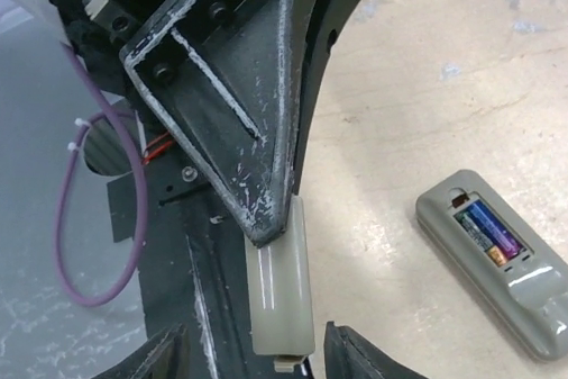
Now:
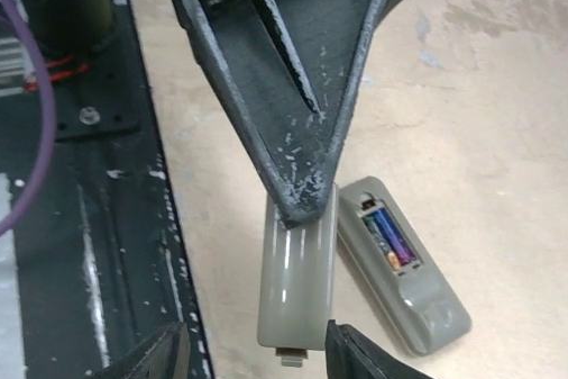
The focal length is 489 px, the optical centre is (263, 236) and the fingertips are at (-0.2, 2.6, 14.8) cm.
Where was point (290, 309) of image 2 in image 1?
[272, 318]
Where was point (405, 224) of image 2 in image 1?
[509, 213]
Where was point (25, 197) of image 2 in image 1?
[132, 252]
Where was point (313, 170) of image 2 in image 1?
[263, 191]
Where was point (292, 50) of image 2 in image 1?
[223, 90]
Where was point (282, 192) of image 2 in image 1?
[240, 217]
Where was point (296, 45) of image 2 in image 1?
[231, 84]
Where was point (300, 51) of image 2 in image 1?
[237, 87]
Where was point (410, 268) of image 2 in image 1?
[518, 261]
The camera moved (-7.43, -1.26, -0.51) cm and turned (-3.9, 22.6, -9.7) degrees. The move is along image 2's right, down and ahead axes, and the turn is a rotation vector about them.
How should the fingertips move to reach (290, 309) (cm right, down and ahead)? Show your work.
In image 1: (272, 318)
Lens distortion: small
Corrected for the turn = (272, 318) rotated by (3.9, -22.6, 9.7) degrees = (59, 272)
Disparity in x = 59 - 290 = -231 px
Pixels from centre = 59 - 263 = -204 px
Depth = (focal length * move right - pixels from centre * move ahead) / disparity = (489 * (-7.43) - (-204) * (-0.51)) / (-231) = (-3633.27 - 104.04) / (-231) = -3737.31 / (-231) = 16.2 cm
Right of the camera = (x - centre x) * depth / focal length = (290 - 263) * 16.2 / 489 = 0.9 cm
Down from the camera = (y - centre y) * depth / focal length = (309 - 236) * 16.2 / 489 = 2.4 cm
From the fingertips = (right, down, depth) - fingertips = (0.9, 2.4, 16.2) - (-0.2, 2.6, 14.8) = (1.1, -0.2, 1.4) cm
Between the fingers? maybe
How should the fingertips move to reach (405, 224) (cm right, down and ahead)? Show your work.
In image 1: (509, 213)
Lens distortion: small
Corrected for the turn = (509, 213) rotated by (3.9, -22.6, 9.7) degrees = (302, 206)
Disparity in x = 302 - 405 = -103 px
Pixels from centre = 302 - 263 = 39 px
Depth = (focal length * move right - pixels from centre * move ahead) / disparity = (489 * (-7.43) - 39 * (-0.51)) / (-103) = (-3633.27 - (-19.89)) / (-103) = -3613.38 / (-103) = 35.1 cm
Right of the camera = (x - centre x) * depth / focal length = (405 - 263) * 35.1 / 489 = 10.2 cm
Down from the camera = (y - centre y) * depth / focal length = (224 - 236) * 35.1 / 489 = -0.9 cm
From the fingertips = (right, down, depth) - fingertips = (10.2, -0.9, 35.1) - (-0.2, 2.6, 14.8) = (10.4, -3.5, 20.3) cm
Between the fingers? no
